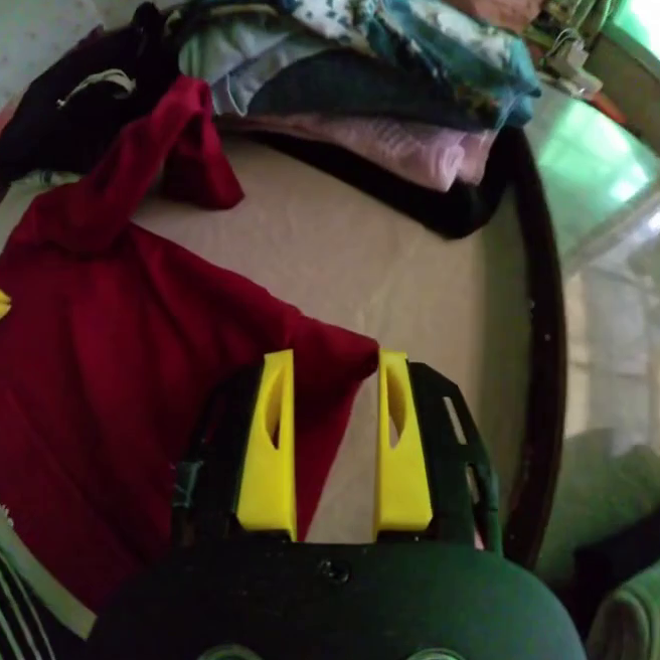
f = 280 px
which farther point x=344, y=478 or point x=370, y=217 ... point x=370, y=217
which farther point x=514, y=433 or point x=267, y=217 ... point x=267, y=217
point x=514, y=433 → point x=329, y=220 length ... 25.2 centimetres
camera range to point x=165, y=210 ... 27.8 centimetres
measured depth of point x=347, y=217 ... 25.8 centimetres
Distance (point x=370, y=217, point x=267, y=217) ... 9.9 centimetres
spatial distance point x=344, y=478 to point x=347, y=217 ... 22.8 centimetres
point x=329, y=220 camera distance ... 25.8 centimetres
